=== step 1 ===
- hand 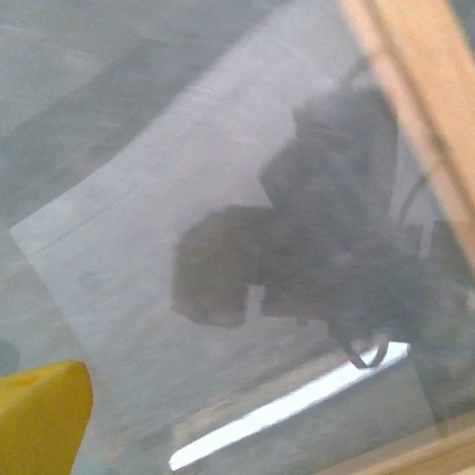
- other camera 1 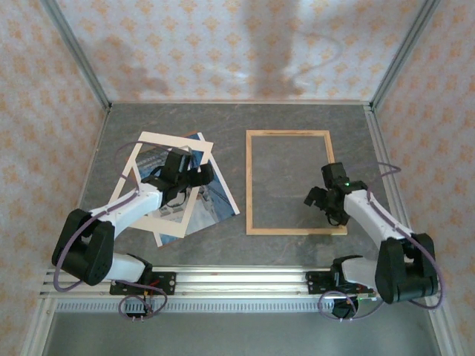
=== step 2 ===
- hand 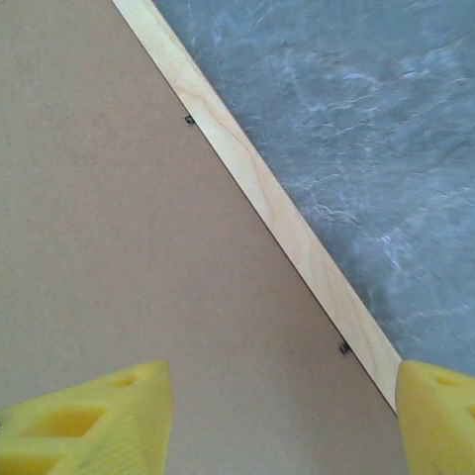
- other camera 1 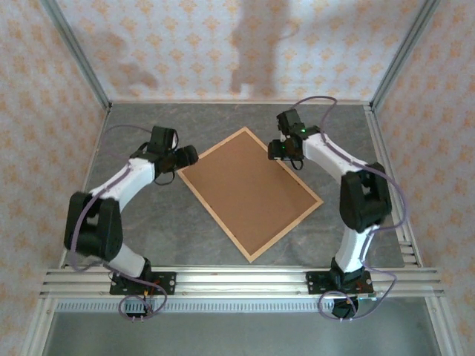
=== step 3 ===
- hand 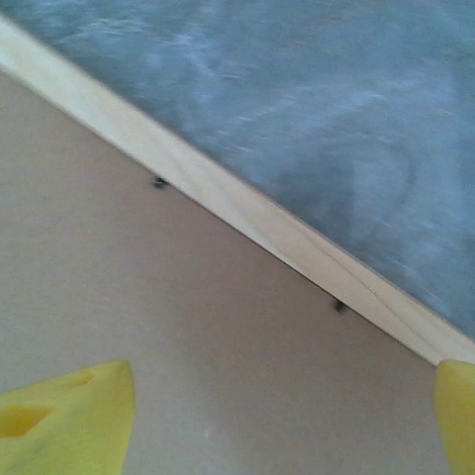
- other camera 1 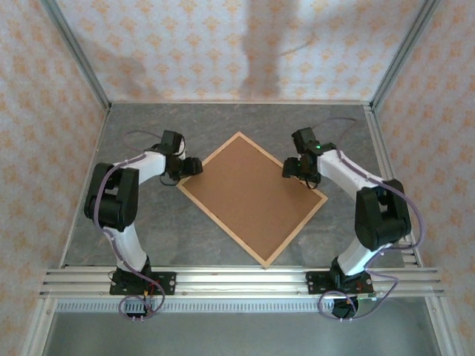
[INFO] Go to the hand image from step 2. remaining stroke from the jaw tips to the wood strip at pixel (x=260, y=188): 11 centimetres
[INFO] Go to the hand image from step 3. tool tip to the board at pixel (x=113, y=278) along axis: 7 centimetres
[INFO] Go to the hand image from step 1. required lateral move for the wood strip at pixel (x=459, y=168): right
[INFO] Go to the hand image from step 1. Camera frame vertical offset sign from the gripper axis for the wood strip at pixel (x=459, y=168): up
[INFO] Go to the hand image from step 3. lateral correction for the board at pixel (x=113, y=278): left
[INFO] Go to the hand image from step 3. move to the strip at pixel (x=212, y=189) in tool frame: left: 3 centimetres, up: 2 centimetres and forward: 8 centimetres
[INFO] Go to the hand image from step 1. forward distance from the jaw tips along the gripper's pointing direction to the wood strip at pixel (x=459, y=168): 4 centimetres
